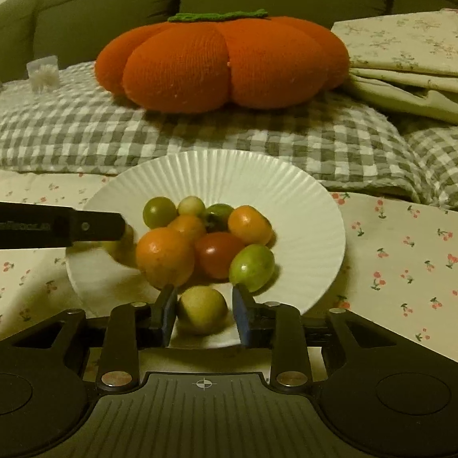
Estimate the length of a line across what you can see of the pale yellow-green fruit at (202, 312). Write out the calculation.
Real size: about 2.4 cm
Edges: (202, 335), (204, 285)
Size in pixels = sqrt((204 - 202)^2 + (335 - 285)^2) = 50 px
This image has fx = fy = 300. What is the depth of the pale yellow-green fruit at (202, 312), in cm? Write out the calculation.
Depth = focal length * real size / size in pixels = 300 * 2.4 / 50 = 14.4 cm
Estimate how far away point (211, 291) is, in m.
0.138
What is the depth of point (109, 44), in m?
0.352
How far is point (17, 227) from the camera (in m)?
0.173
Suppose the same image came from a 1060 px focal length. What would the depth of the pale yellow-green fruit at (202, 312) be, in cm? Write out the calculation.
Depth = focal length * real size / size in pixels = 1060 * 2.4 / 50 = 50.9 cm
